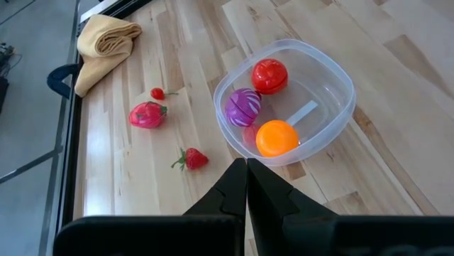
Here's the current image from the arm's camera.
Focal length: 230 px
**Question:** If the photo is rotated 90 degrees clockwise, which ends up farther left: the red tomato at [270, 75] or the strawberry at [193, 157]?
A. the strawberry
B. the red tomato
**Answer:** A

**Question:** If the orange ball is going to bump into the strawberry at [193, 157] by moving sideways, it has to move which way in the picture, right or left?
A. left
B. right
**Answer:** A

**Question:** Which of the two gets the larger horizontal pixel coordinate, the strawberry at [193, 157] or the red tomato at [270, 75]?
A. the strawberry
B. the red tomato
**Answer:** B

